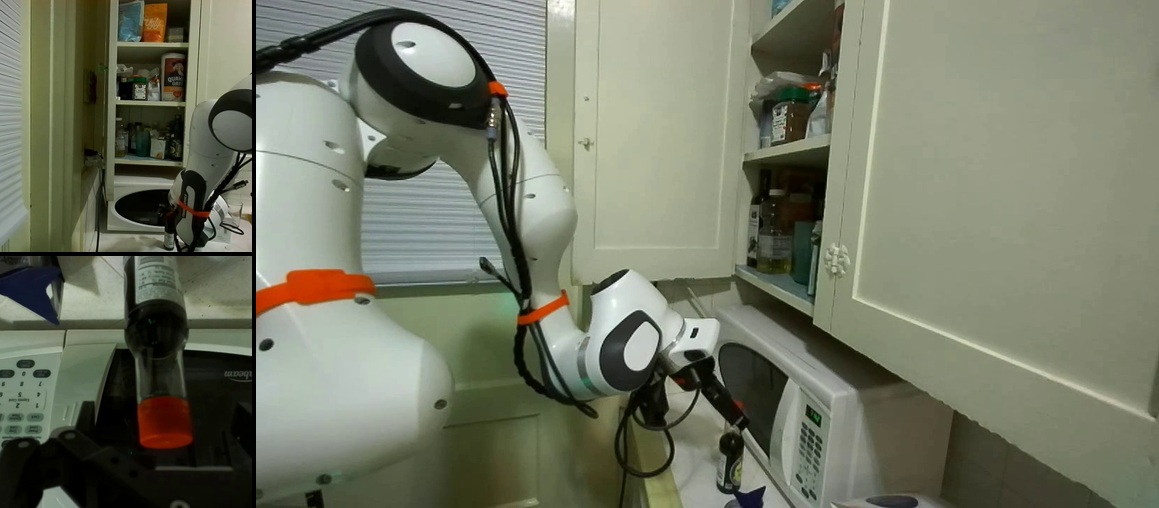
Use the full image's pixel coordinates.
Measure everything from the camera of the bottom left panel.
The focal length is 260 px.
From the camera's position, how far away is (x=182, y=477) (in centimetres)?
9.1

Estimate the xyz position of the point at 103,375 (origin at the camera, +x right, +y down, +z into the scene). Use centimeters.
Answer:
(-2.3, -0.6, 25.1)

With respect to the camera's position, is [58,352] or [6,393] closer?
[6,393]

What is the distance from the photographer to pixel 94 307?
0.30 meters

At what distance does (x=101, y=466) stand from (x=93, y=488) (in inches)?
0.60

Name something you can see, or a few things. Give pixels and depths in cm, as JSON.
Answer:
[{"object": "orange-red cap", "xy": [165, 421], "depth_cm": 14.7}]

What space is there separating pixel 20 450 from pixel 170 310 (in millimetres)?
131

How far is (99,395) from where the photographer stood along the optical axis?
24.3 centimetres

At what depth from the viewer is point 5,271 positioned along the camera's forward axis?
191 mm

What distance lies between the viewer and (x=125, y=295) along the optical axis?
20.4 cm

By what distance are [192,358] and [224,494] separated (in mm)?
216

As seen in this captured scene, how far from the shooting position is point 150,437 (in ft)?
0.48

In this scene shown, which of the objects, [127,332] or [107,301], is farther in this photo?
[107,301]

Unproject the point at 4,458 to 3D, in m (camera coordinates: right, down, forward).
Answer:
(-0.047, 0.029, 0.096)

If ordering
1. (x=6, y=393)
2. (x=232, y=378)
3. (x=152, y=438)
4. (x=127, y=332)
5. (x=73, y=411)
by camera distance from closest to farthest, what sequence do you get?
(x=152, y=438), (x=127, y=332), (x=73, y=411), (x=6, y=393), (x=232, y=378)

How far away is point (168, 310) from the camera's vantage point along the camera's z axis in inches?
7.05

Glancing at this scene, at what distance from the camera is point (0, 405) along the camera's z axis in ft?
0.81
